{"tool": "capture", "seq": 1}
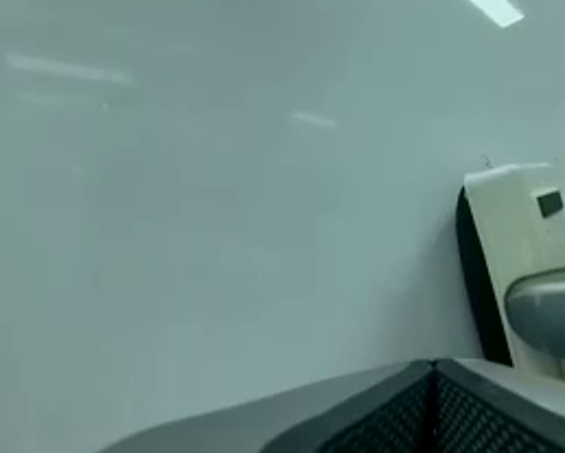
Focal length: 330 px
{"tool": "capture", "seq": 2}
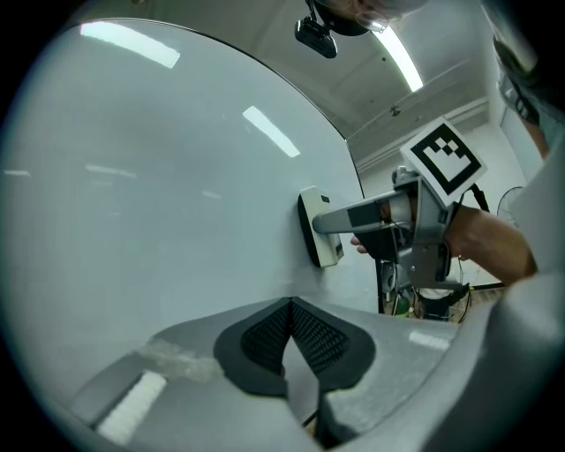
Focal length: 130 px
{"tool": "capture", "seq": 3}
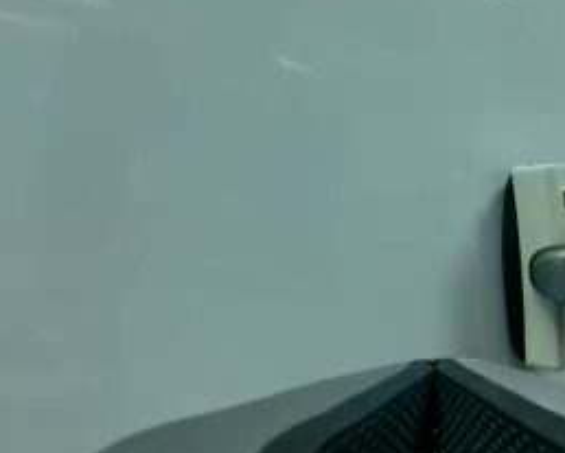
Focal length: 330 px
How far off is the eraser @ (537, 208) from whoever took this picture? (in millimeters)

130

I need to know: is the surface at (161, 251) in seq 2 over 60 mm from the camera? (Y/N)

Y

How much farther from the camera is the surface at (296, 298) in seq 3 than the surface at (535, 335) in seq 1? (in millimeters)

43

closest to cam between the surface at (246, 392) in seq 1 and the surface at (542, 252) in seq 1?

surface at (542, 252) in seq 1

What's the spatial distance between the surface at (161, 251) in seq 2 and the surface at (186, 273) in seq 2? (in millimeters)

32

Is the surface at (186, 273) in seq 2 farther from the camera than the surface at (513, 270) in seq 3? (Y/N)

N

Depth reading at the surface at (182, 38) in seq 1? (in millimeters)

141

